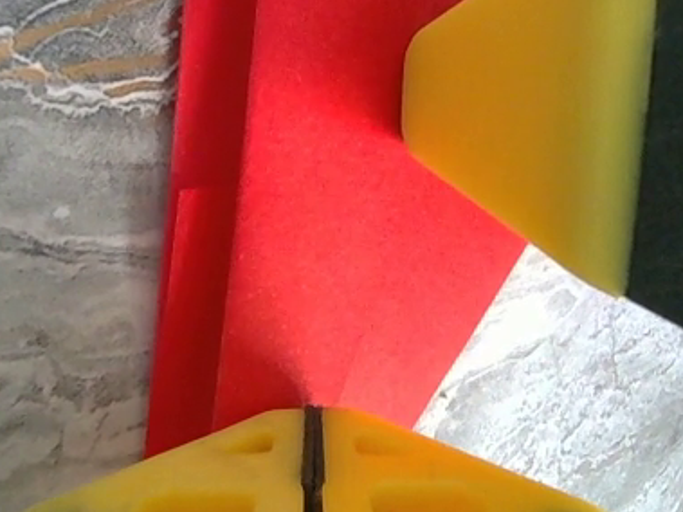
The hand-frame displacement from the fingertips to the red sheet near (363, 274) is 0.8 centimeters right, 1.1 centimeters up and 2.5 centimeters forward.
